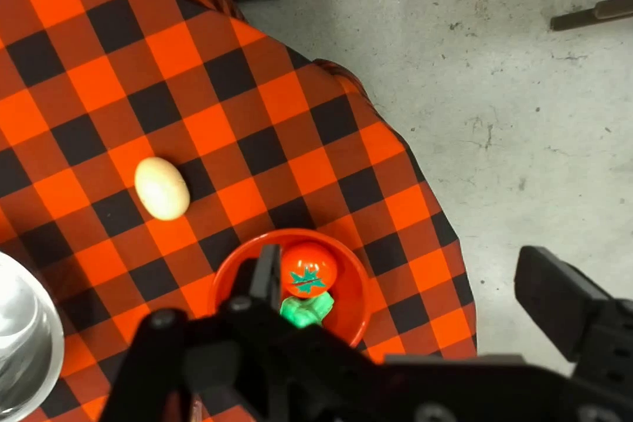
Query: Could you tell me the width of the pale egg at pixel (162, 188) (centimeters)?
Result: 4.4 centimeters.
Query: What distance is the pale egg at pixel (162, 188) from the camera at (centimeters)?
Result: 40.1 centimeters.
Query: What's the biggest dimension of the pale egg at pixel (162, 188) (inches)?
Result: 2.5 inches.
